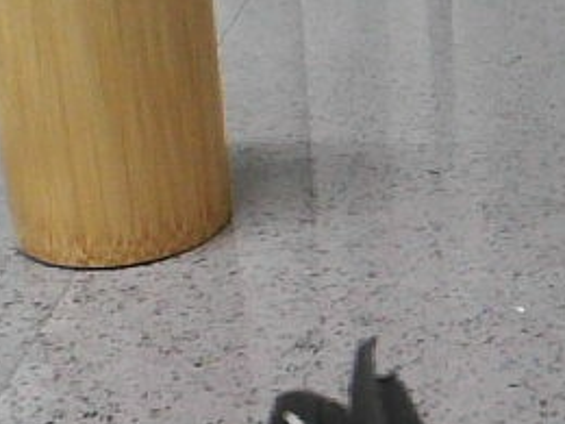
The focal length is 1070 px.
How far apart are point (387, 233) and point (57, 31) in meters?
0.13

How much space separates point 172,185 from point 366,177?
0.10 m

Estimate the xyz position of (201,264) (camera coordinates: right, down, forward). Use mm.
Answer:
(-28, 18, 371)

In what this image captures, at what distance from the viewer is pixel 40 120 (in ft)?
1.15

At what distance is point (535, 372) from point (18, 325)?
6.32 inches

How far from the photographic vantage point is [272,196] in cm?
41.9

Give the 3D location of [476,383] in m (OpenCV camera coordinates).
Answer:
(0.053, 0.047, 0.290)

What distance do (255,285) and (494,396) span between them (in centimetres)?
9.8

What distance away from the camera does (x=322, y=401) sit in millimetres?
111

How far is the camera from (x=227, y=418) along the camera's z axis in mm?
287

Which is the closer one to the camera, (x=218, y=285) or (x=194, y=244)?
(x=218, y=285)

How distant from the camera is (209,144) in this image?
37.8cm

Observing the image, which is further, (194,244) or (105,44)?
(194,244)

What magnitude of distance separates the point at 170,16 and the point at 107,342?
10.6cm

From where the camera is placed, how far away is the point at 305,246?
0.38 m

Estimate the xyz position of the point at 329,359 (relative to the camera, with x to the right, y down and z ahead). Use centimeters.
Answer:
(1.3, 4.2, 30.9)

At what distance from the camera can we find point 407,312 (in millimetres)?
329

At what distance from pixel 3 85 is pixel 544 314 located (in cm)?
18.9

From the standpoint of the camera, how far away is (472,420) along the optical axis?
0.28 metres

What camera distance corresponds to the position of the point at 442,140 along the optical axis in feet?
1.51
